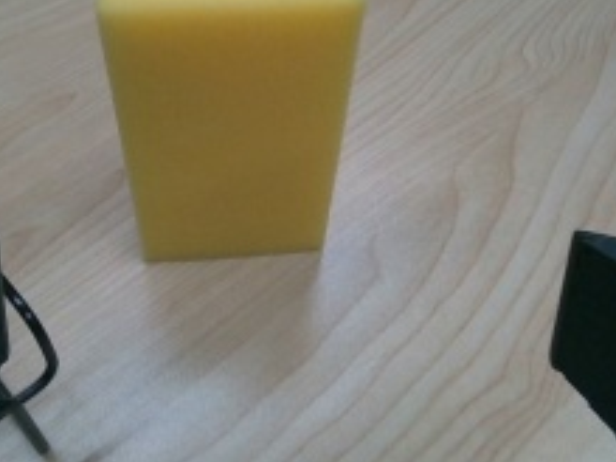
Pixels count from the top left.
Operator: Tell which is farther away: the surface at (66, 438) or the surface at (372, 130).
Robot: the surface at (372, 130)
Operator: So how far away from us is the surface at (417, 198) in this picture? Report lengths in cm.
Robot: ~26.2 cm
Operator: Work out how far the surface at (299, 7) is from the camera's viewpoint. Report lengths in cm.
Robot: ~15.5 cm
Operator: Tell me the distance between the camera and the surface at (99, 105). Report lengths in cm.
Robot: ~27.8 cm
Operator: Need depth of the surface at (85, 125) from the camera. Report lengths in cm.
Robot: ~26.9 cm
Operator: Judge whether the surface at (248, 356) lies more than 42 cm away from the camera. Answer yes or no.
Robot: no
